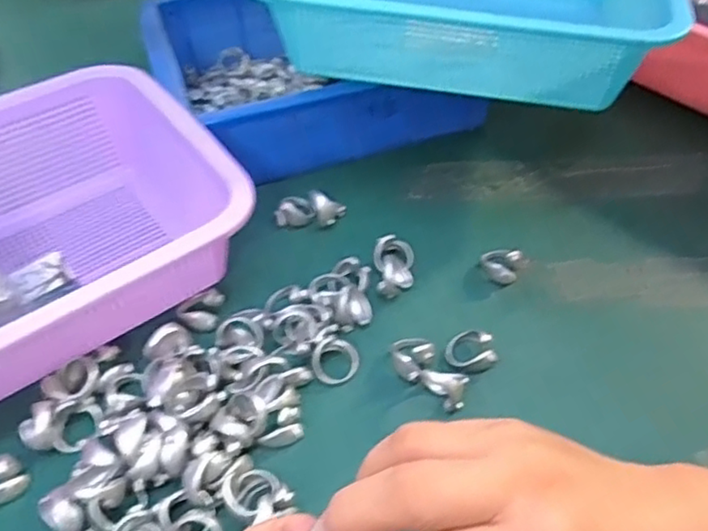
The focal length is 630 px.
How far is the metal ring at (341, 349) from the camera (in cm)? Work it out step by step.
Opposite edges: (310, 361), (359, 361)
Physical size ≈ 2.8 cm
Size in pixels = 359 - 310 = 49 px
Depth = focal length · physical size / size in pixels = 630 · 2.8 / 49 = 36.0 cm
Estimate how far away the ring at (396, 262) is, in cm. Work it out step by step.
Opposite edges: (387, 234), (394, 297)
Physical size ≈ 4.0 cm
Size in pixels = √((394 - 387)² + (297 - 234)²) = 63 px
Depth = focal length · physical size / size in pixels = 630 · 4.0 / 63 = 40.0 cm
